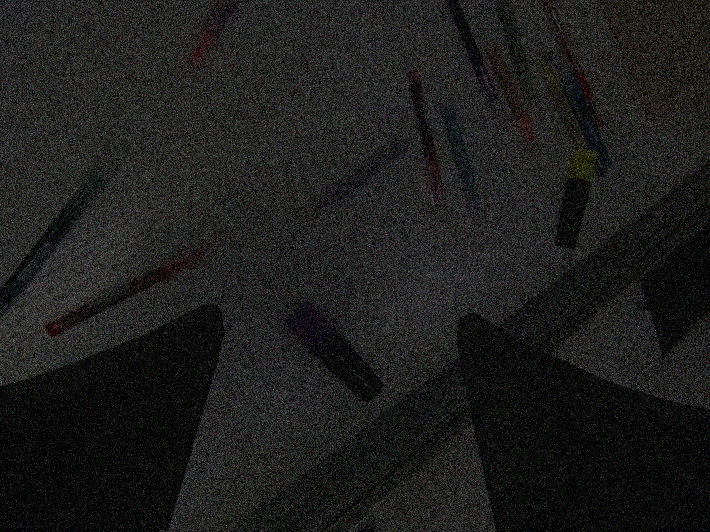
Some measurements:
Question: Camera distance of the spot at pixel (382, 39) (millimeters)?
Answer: 374 millimeters

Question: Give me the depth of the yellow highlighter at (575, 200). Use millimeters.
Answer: 458 millimeters

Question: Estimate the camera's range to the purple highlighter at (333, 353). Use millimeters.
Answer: 357 millimeters

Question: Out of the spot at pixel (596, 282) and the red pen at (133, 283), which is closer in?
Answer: the red pen at (133, 283)

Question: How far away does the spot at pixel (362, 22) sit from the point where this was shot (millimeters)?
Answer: 366 millimeters

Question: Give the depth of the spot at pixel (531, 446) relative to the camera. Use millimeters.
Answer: 86 millimeters

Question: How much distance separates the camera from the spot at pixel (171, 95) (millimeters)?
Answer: 312 millimeters

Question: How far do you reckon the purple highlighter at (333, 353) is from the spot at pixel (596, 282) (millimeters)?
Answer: 336 millimeters

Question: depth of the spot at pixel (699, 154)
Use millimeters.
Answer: 559 millimeters

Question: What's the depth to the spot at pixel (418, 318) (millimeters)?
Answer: 405 millimeters

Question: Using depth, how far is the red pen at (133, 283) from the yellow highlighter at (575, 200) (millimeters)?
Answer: 426 millimeters

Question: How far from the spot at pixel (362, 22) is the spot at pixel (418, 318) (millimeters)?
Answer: 263 millimeters

